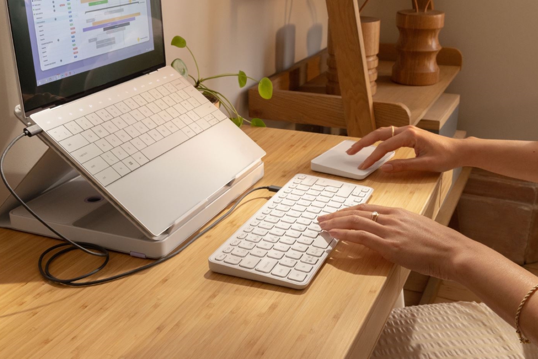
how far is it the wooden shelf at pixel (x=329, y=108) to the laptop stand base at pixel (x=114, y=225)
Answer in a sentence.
The distance is about 0.85 m.
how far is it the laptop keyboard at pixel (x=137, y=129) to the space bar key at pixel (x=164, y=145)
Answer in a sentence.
The distance is about 0.05 m.
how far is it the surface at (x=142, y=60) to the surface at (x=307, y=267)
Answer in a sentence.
The distance is about 0.50 m.
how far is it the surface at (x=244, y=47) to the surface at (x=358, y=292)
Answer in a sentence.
The distance is about 1.05 m.
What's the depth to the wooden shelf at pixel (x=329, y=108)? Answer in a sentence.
It's roughly 1.99 m from the lens.
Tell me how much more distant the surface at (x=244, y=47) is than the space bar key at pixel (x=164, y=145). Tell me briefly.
Roughly 0.71 m.
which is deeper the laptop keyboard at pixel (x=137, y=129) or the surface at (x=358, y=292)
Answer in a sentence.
I'd go with the laptop keyboard at pixel (x=137, y=129).
